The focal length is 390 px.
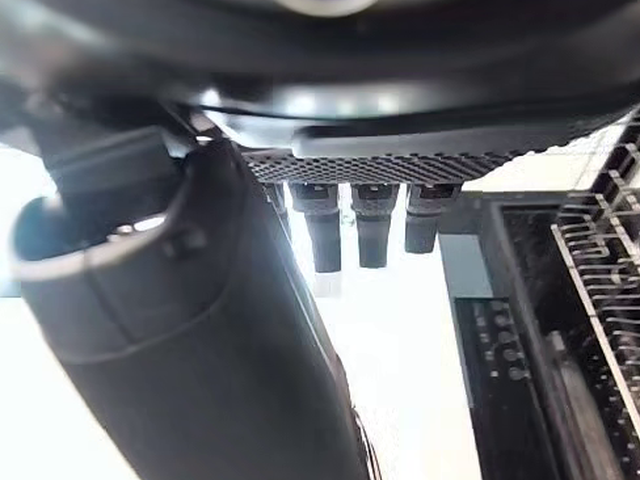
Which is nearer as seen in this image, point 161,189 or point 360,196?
point 161,189

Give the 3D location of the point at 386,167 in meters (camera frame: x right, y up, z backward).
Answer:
(0.015, 0.016, -0.088)

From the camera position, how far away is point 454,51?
48 mm

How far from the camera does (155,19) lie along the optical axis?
44 millimetres

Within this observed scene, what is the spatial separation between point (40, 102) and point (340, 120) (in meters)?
0.04

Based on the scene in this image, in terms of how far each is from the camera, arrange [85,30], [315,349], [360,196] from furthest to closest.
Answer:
[360,196] > [315,349] > [85,30]

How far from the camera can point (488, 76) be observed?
0.05 meters

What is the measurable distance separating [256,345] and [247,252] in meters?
0.01

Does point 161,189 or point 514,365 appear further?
point 514,365

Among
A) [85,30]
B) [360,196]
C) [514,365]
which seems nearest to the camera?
[85,30]

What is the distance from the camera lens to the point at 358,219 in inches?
6.58

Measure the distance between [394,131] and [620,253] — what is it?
0.66m

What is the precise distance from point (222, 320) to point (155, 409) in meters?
0.01

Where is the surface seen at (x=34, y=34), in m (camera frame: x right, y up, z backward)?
(-0.031, 0.022, -0.046)

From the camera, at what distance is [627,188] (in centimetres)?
59.8

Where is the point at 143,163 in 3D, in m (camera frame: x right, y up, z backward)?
(-0.023, 0.010, -0.054)

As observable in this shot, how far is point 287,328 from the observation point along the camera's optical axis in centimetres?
6.6

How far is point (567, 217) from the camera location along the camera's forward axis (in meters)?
0.60

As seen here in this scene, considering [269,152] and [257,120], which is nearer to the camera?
[257,120]

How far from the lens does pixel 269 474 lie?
0.07 meters

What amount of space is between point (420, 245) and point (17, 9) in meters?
0.15

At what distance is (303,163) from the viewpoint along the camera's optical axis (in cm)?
8.7
